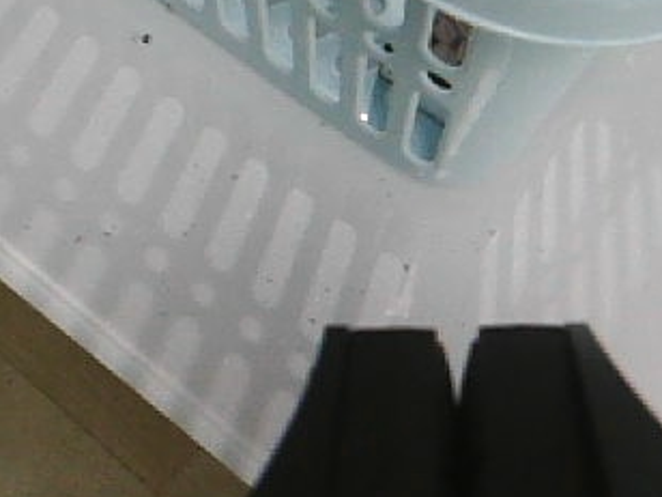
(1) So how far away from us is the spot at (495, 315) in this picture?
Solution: 36.4 cm
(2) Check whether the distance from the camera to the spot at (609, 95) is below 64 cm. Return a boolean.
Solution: true
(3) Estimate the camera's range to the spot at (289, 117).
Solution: 38.2 cm
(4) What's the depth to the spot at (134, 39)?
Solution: 38.9 cm
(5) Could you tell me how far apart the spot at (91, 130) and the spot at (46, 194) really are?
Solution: 2.7 cm
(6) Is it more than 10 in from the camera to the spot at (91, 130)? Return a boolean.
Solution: true
